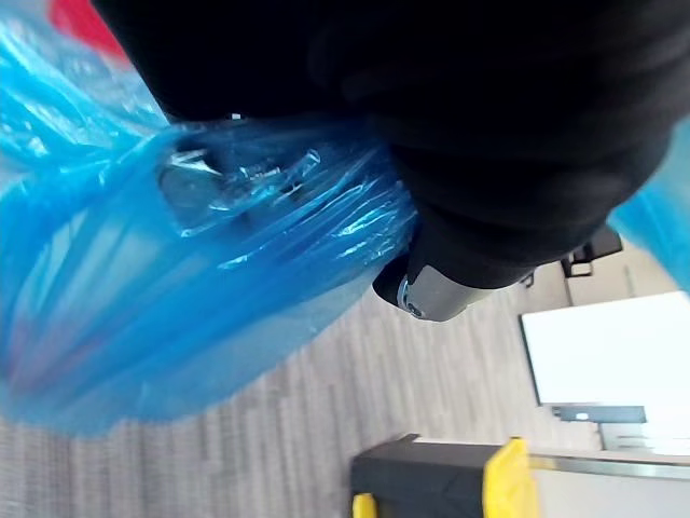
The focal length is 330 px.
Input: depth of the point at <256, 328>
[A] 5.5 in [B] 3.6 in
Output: A
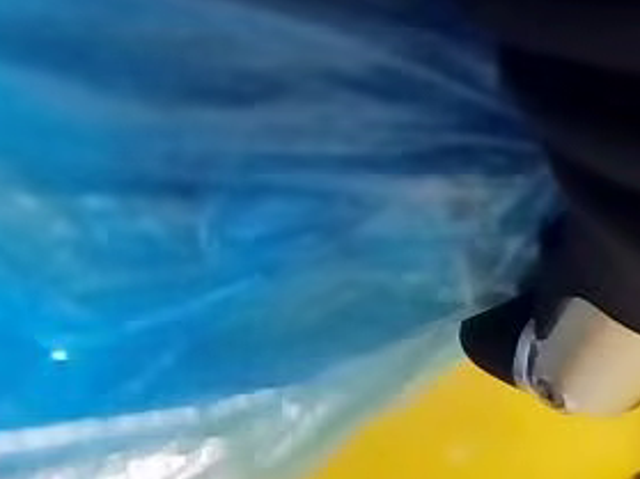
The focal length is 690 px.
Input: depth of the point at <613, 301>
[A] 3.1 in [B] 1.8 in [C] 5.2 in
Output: A
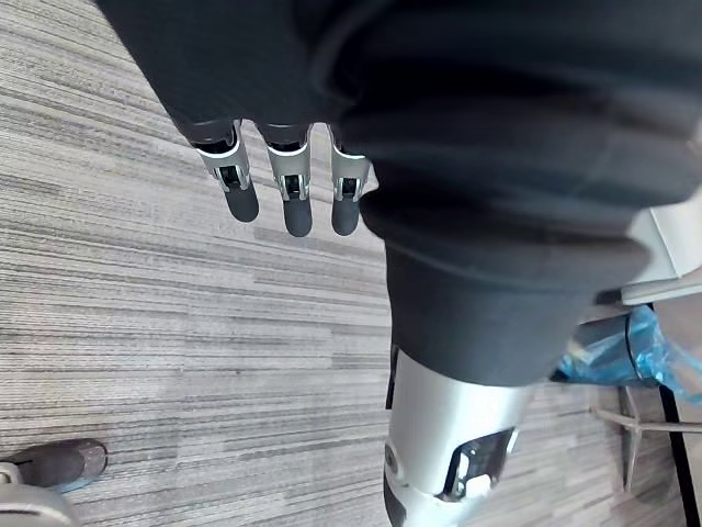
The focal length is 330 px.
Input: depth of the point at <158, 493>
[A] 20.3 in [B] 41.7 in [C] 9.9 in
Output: A
